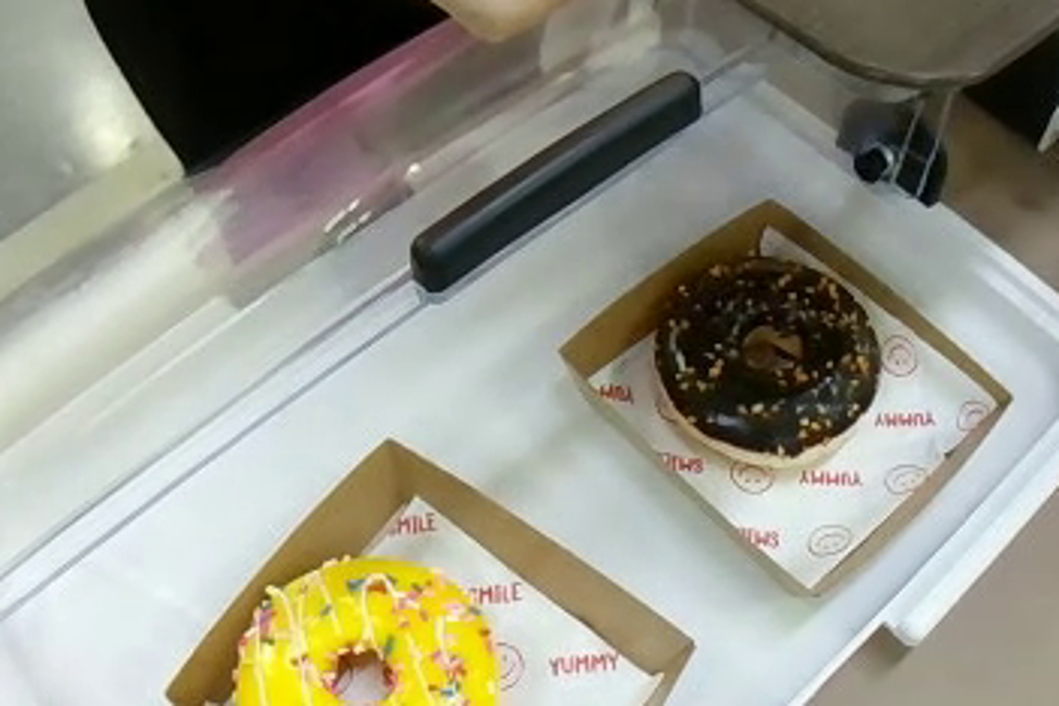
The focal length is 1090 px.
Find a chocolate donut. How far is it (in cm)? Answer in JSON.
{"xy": [764, 348], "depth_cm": 43.6}
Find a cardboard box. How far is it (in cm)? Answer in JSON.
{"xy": [393, 475], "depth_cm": 41.3}
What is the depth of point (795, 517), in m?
0.430
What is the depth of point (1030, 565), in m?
0.429
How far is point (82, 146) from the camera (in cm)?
177.6
